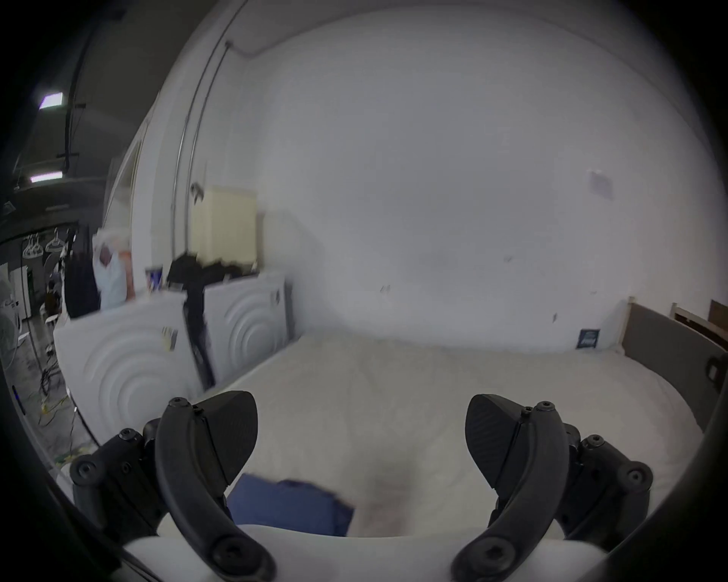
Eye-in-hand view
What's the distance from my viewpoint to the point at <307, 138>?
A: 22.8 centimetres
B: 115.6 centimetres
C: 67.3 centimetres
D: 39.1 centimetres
B: 115.6 centimetres
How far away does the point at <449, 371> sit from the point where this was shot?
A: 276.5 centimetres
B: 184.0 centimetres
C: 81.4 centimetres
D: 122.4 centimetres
C: 81.4 centimetres
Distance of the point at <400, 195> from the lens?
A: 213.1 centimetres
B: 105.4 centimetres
B: 105.4 centimetres
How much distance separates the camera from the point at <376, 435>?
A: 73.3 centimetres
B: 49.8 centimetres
B: 49.8 centimetres
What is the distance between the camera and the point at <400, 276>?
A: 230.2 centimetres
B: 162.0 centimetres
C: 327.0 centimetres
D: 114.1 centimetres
D: 114.1 centimetres
